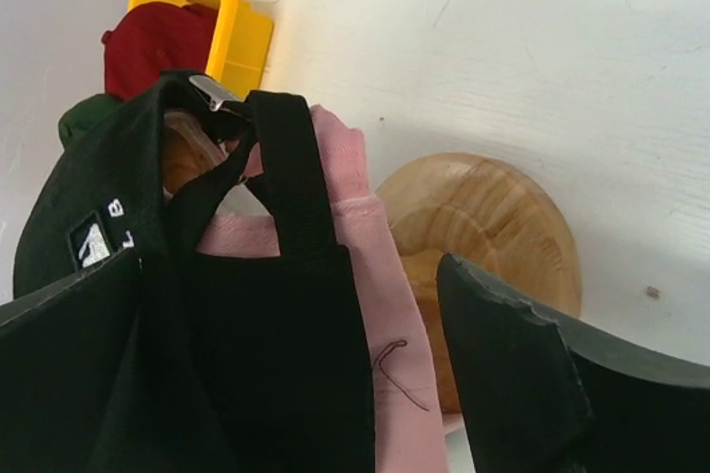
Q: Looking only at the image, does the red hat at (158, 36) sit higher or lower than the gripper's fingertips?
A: higher
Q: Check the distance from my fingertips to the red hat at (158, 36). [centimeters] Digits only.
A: 44.5
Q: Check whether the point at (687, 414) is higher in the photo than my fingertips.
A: no
